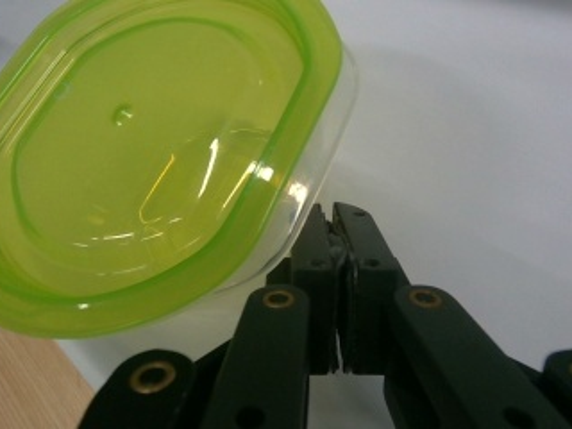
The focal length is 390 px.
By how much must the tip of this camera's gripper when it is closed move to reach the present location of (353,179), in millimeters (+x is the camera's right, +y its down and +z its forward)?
(13, -19, 27)

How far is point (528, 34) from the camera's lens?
0.139 metres

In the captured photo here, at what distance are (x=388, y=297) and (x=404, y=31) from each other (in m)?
0.126

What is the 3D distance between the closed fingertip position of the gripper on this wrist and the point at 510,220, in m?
0.058

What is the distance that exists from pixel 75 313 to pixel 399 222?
0.123 meters

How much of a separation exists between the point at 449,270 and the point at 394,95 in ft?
0.229

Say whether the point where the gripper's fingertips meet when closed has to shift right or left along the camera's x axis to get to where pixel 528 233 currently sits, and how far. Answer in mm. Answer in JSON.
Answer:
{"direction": "right", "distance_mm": 61}

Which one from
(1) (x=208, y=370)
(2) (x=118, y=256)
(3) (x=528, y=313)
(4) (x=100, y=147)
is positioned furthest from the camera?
(4) (x=100, y=147)

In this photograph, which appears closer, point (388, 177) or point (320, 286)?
point (320, 286)

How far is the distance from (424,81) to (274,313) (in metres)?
0.116

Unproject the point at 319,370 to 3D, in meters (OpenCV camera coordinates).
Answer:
(0.007, 0.031, 0.077)

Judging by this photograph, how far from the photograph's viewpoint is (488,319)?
109 millimetres

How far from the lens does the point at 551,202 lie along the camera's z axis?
115 mm

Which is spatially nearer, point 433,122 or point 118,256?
point 433,122

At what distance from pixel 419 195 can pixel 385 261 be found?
58 millimetres

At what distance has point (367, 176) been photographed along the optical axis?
0.138 metres

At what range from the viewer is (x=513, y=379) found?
0.051 meters

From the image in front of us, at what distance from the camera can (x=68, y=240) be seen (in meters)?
0.173

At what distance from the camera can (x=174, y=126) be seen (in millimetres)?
180

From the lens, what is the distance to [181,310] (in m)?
0.139

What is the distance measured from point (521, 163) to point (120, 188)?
0.160 metres

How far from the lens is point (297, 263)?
82 mm

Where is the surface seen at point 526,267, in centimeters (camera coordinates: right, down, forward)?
(7.0, 1.5, 11.0)

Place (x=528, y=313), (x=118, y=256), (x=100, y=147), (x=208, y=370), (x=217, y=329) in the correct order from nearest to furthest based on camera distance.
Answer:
(x=208, y=370)
(x=528, y=313)
(x=217, y=329)
(x=118, y=256)
(x=100, y=147)

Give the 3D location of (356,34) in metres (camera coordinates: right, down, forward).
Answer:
(0.030, -0.077, 0.165)

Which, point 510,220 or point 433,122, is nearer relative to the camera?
point 510,220

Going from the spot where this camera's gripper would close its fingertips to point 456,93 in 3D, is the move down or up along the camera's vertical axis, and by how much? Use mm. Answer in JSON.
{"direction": "up", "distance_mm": 50}
